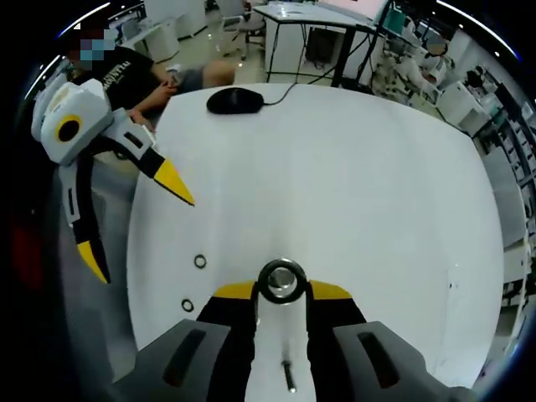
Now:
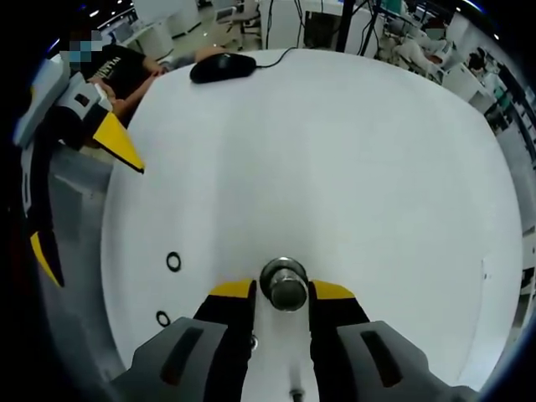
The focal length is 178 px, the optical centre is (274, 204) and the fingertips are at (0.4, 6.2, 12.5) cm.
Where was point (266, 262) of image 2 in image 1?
[267, 262]
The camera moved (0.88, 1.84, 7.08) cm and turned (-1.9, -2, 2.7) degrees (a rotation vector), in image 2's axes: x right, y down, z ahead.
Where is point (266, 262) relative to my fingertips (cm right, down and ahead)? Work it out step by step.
Same point in image 1: (267, 262)
Lens distortion: small
Corrected for the turn = (267, 262) rotated by (1.9, 2, -2.7) degrees = (276, 256)
Parallax in x = 276 - 266 = 10 px
Pixels from centre = 276 - 274 = 2 px
Depth = (focal length × move right - pixels from centre × move ahead) / parallax = (178 × 0.88 - 2 × 7.08) / 10 = (156.64 - 14.16) / 10 = 142.48 / 10 = 14.2 cm
Right of the camera = (x - centre x) × depth / focal length = (266 - 274) × 14.2 / 178 = -0.6 cm
Down from the camera = (y - centre y) × depth / focal length = (262 - 204) × 14.2 / 178 = 4.6 cm
Offset = (right, down, depth) - fingertips = (-0.6, 4.6, 14.2) - (0.4, 6.2, 12.5) = (-1.0, -1.6, 1.7) cm
Between the fingers? no
